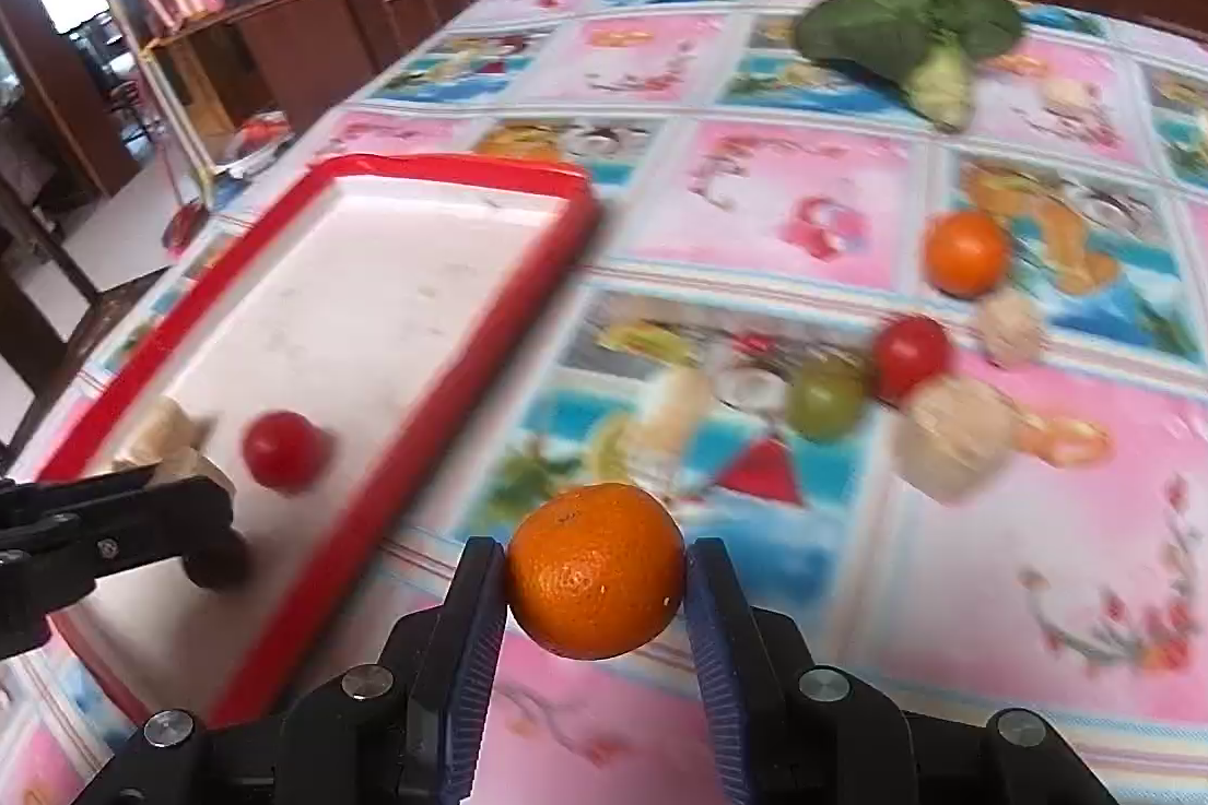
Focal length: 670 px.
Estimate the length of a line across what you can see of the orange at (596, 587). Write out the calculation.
Real span ≈ 3.2 cm
Endpoints: (596, 483), (596, 660)
Span in pixels = 660 - 483 = 177 px
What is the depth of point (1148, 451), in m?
0.174
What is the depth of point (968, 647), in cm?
15.8
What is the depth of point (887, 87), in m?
0.354
